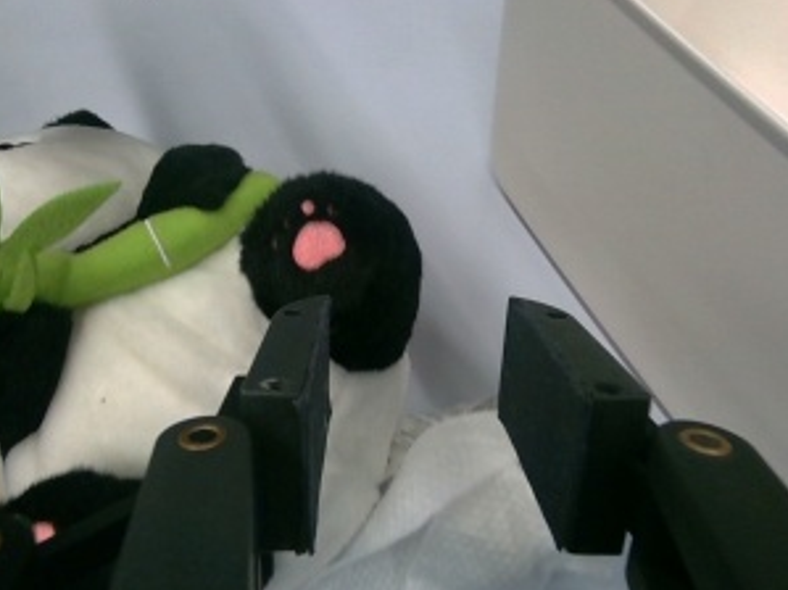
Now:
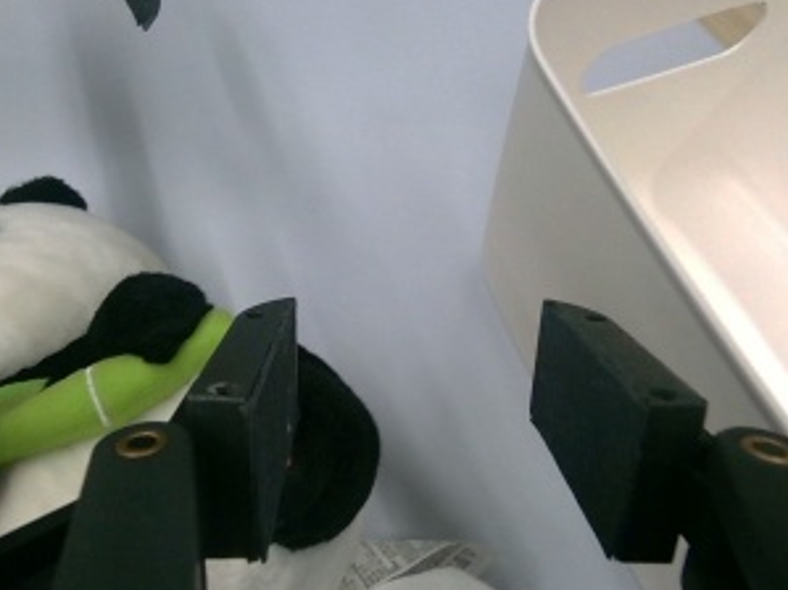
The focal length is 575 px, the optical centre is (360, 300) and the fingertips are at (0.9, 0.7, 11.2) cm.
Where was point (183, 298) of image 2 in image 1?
[225, 157]
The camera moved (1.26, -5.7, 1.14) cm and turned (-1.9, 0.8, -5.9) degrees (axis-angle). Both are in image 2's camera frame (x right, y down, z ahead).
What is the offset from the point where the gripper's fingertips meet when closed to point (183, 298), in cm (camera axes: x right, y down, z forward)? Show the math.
Match in image 1: (225, 157)
Lens distortion: small
Without the rotation = (225, 157) rotated by (1.9, -0.8, 5.9) degrees = (232, 122)
Parallax in y = 122 - 298 = -176 px
Pixels from centre = 122 - 300 = -178 px
Depth = (focal length * move down - pixels from centre * move ahead) / parallax = (575 * (-5.7) - (-178) * 1.14) / (-176) = (-3277.5 - (-202.92)) / (-176) = -3074.58 / (-176) = 17.5 cm
Right of the camera = (x - centre x) * depth / focal length = (183 - 360) * 17.5 / 575 = -5.4 cm
Down from the camera = (y - centre y) * depth / focal length = (298 - 300) * 17.5 / 575 = -0.1 cm
From the fingertips = (right, down, depth) - fingertips = (-5.4, -0.1, 17.5) - (0.9, 0.7, 11.2) = (-6.3, -0.8, 6.3) cm
Is that point where the fingertips would close? no
